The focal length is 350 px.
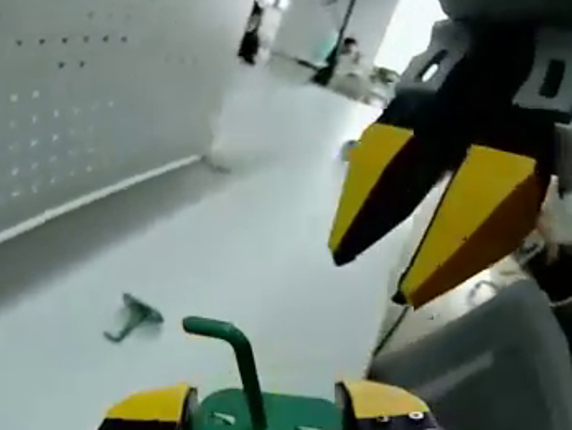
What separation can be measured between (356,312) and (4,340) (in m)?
0.367

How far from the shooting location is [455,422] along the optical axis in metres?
0.211

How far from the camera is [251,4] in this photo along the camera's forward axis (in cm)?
48.7

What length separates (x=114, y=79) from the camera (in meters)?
0.339

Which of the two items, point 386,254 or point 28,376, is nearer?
point 28,376

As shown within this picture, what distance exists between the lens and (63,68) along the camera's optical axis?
0.879 ft

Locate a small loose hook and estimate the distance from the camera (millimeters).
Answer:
(140,313), 283 millimeters

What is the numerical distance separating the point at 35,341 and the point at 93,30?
29.5 cm

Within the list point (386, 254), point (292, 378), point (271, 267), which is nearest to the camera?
point (292, 378)

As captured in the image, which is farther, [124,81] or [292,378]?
[124,81]

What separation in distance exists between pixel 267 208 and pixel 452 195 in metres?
0.450

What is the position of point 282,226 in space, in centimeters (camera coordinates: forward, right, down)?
(50.0, -0.5, 1.6)

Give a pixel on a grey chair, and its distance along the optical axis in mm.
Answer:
(503, 379), 204 mm

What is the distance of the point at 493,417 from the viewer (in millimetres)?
189

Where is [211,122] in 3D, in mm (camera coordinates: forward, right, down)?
(577, -125, -159)

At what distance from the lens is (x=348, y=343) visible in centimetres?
34.7

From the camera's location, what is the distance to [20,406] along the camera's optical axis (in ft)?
0.556

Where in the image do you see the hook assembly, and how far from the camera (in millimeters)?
(259, 424), 82 millimeters

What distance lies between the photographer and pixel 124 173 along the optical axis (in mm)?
436

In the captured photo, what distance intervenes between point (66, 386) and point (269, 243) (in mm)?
304
